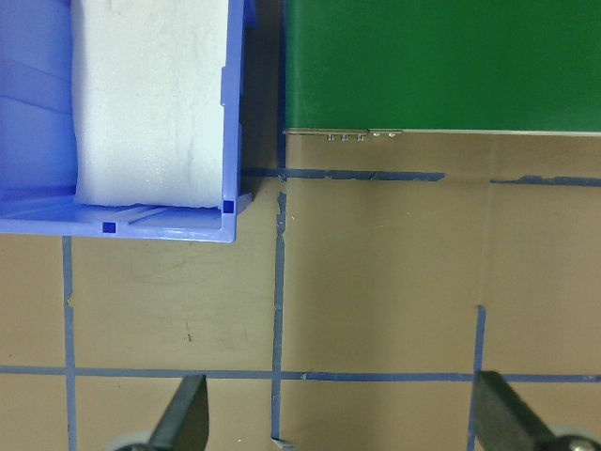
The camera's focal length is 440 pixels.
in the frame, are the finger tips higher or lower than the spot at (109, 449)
In the frame, the finger tips appear higher than the spot at (109, 449).

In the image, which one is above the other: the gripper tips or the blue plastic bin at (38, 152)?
The blue plastic bin at (38, 152) appears above the gripper tips in the image.

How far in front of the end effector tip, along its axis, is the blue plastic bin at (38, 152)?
Around 24.3 cm to go.

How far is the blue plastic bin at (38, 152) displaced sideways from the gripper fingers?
About 25.3 cm to the left, I think.

